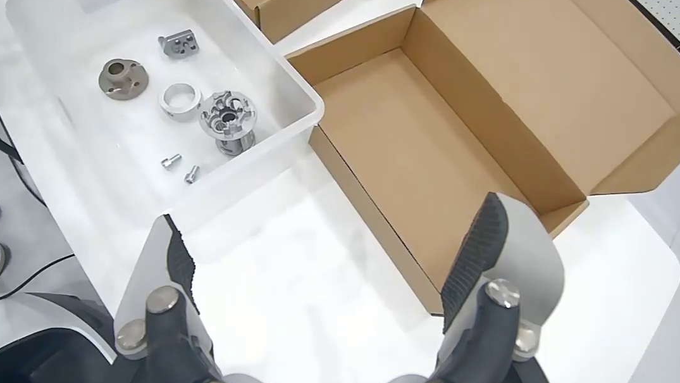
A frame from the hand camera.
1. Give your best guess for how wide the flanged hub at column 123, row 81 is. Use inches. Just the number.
2.2
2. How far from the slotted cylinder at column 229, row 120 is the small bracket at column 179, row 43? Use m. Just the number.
0.158
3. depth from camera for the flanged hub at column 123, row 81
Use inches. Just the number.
13.7
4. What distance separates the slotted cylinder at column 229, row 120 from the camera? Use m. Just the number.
0.312
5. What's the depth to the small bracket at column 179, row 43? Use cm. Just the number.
37.7
